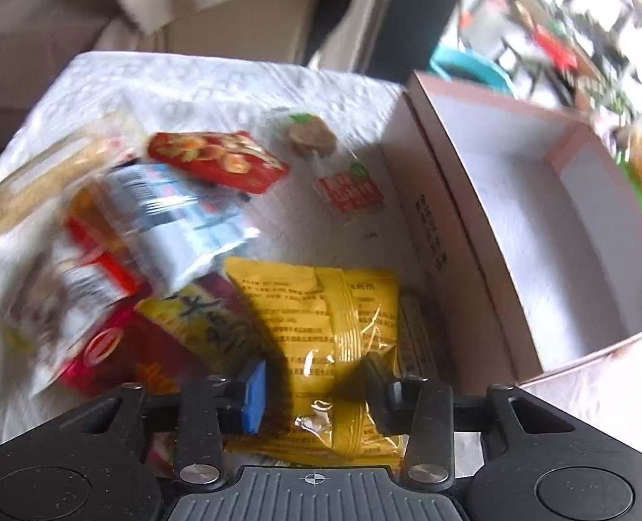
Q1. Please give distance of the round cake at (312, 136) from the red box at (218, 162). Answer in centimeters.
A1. roughly 8.3 cm

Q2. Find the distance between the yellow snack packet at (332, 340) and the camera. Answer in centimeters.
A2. I'd estimate 13.4 cm.

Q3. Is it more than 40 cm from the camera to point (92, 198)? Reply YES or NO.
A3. NO

